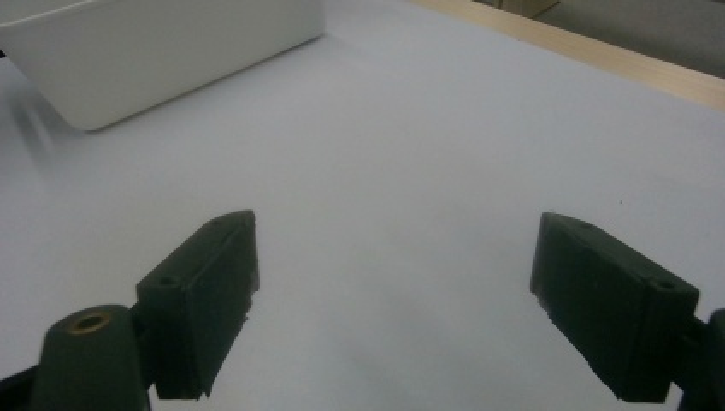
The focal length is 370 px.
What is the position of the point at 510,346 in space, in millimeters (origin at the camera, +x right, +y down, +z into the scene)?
(72, 69, 179)

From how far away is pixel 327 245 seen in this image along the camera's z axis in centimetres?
22.8

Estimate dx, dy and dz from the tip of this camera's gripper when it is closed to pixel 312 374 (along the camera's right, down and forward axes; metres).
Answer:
(-0.033, 0.075, 0.067)

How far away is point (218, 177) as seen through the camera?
0.895 feet

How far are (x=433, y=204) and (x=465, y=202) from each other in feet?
0.068

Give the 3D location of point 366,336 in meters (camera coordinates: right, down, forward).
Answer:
(0.002, 0.067, 0.190)

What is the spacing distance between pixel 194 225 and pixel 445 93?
0.737ft

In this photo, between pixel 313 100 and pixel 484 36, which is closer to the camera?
pixel 313 100

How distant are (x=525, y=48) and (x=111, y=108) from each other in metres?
0.375

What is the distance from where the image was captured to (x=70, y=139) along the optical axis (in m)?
0.312

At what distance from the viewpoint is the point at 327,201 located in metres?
0.250

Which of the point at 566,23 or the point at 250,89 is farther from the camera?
the point at 566,23

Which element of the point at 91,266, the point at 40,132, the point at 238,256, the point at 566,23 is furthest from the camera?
the point at 566,23

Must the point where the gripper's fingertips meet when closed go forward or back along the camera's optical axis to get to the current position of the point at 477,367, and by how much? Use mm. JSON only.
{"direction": "forward", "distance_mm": 62}

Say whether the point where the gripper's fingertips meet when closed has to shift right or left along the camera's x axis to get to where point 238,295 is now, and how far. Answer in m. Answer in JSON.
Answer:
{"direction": "left", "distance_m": 0.037}

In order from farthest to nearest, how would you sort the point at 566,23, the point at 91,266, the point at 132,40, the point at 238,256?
1. the point at 566,23
2. the point at 132,40
3. the point at 91,266
4. the point at 238,256

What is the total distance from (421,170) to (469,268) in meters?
0.082

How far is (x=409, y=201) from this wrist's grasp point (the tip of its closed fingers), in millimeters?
134

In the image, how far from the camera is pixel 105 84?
296 mm

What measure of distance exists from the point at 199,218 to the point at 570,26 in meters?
2.039

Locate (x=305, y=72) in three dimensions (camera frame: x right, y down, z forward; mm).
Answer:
(-54, -127, 355)

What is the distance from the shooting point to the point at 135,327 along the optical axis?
0.065 metres

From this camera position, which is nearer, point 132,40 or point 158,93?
point 132,40

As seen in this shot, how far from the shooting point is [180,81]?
331 mm

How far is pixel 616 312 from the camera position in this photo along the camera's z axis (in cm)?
7.0

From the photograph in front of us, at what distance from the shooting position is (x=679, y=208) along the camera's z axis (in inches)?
8.67

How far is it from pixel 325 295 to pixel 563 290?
0.465 feet
